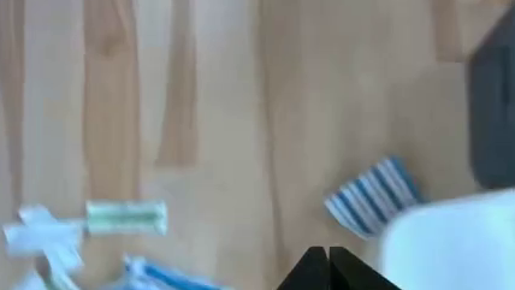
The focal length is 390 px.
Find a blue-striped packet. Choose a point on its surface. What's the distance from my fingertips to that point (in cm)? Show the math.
Where the fingertips would meet: pixel (336, 269), depth ≈ 10.9 cm
Blue-striped packet: pixel (368, 201), depth ≈ 30.8 cm
Ahead = object depth − fingertip depth = 30.8 − 10.9 = 19.9 cm
Right of the fingertips ≈ 4.5 cm
Down from the fingertips ≈ -1.9 cm
Total distance = √(ahead² + right² + down²) = √(19.9² + 4.5² + (-1.9)²) = 20.5 cm
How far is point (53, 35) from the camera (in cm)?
30.3
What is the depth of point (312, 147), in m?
0.310
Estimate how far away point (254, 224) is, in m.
0.299
